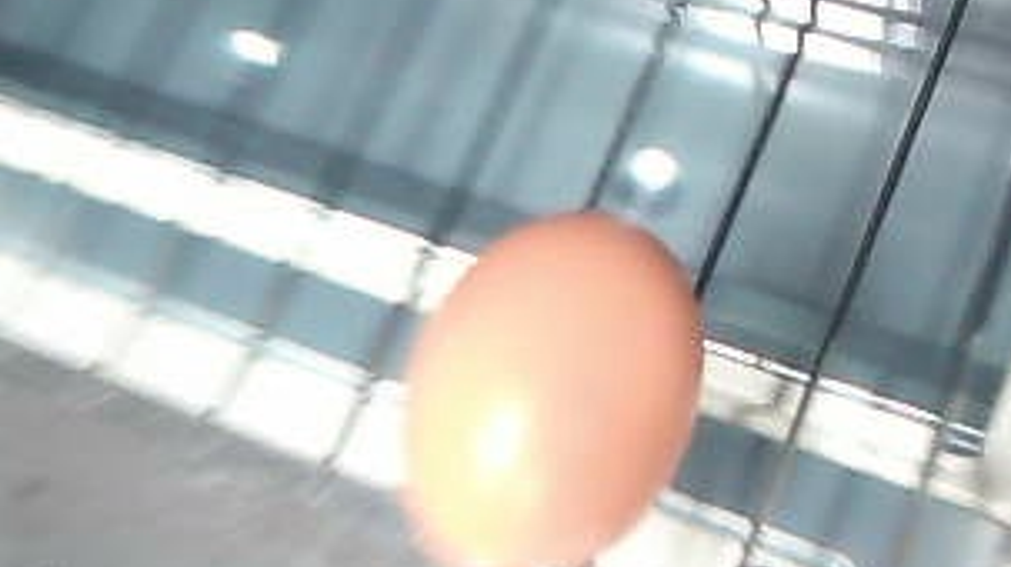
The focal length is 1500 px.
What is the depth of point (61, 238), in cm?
34.6
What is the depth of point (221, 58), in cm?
37.4
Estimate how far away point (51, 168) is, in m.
0.343
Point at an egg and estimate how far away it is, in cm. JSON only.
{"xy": [558, 358], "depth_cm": 23.8}
